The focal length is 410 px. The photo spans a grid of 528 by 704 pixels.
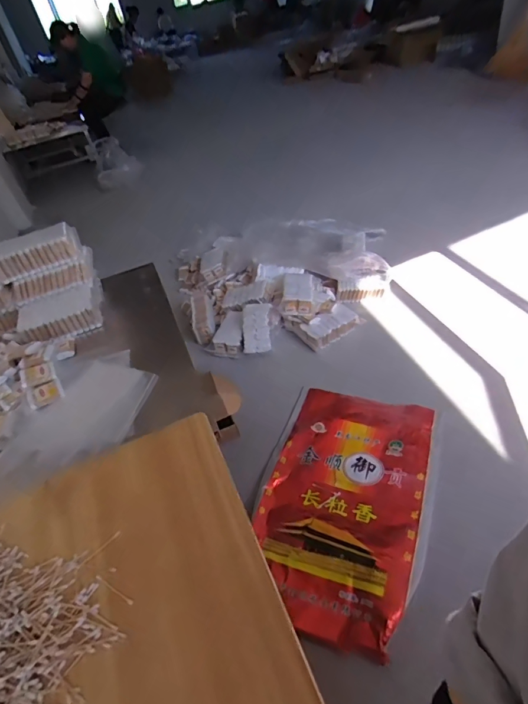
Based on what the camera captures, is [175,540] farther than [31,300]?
No

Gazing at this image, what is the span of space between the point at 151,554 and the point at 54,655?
0.15 m

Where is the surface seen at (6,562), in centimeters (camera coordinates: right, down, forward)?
(-37.7, 30.8, 59.6)

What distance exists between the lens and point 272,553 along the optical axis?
3.499 ft

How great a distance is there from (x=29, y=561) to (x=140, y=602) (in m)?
0.20

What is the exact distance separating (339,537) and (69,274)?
3.450 ft

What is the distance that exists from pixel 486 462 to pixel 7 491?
1156 mm

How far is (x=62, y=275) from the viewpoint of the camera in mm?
1196

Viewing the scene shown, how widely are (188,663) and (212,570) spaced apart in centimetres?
10.5

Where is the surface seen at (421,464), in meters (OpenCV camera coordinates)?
(0.450, 0.321, 1.164)

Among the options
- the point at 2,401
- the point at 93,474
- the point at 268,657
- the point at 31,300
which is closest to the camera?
the point at 268,657

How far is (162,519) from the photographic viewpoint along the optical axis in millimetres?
613

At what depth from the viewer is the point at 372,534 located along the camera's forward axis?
1039 millimetres

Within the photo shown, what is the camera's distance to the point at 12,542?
620 millimetres

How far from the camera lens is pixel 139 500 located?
63.1 cm

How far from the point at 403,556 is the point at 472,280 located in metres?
1.30

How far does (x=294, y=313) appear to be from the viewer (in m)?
1.66

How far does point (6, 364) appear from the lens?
1.02 metres

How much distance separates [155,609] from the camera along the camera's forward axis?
20.83 inches

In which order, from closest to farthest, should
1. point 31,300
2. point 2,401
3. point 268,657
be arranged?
point 268,657
point 2,401
point 31,300

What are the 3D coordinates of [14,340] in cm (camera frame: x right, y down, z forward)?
(-68.2, -3.1, 111.4)

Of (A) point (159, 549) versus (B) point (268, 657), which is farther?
(A) point (159, 549)
